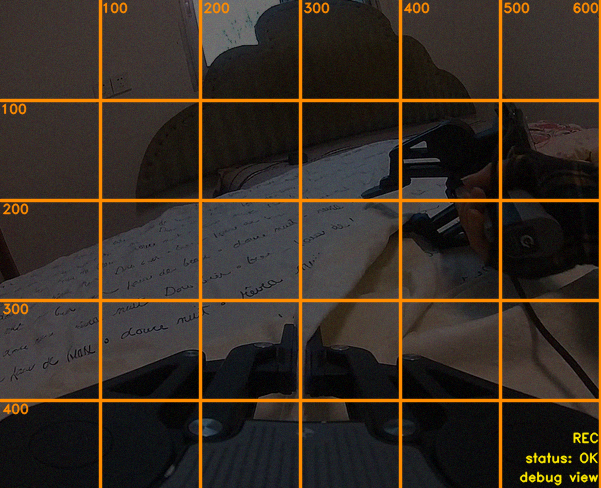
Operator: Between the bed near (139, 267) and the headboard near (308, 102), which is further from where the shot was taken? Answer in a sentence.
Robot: In terms of distance to the camera, between the headboard near (308, 102) and the bed near (139, 267) the larger belongs to the headboard.
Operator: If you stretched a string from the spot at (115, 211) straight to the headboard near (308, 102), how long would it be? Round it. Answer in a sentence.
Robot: The spot at (115, 211) and the headboard near (308, 102) sit about 1.0m from each other.
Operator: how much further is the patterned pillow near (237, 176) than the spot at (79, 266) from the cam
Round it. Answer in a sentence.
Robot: The difference in camera distance, the patterned pillow near (237, 176) minus the spot at (79, 266), is 0.7m.
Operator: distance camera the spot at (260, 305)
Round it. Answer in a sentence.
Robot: In this image, the depth of the spot at (260, 305) is roughly 0.3m.
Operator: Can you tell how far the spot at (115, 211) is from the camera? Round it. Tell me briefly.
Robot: Measured from the camera, the spot at (115, 211) is 1.3m away.
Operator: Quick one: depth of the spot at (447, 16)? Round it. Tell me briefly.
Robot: The spot at (447, 16) sits 1.6m from the camera.
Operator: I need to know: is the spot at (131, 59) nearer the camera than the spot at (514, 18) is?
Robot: Yes.
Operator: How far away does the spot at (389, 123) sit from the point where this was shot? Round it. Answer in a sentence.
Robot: The distance between the camera and the spot at (389, 123) comes out to 1.7m.
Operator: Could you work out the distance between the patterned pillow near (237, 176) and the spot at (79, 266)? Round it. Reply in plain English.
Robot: Straight-line distance, the patterned pillow near (237, 176) to the spot at (79, 266): 0.8m.
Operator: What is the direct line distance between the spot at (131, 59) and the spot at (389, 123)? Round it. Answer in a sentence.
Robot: Taking depth into account, the spot at (131, 59) and the spot at (389, 123) are 1.4m apart.
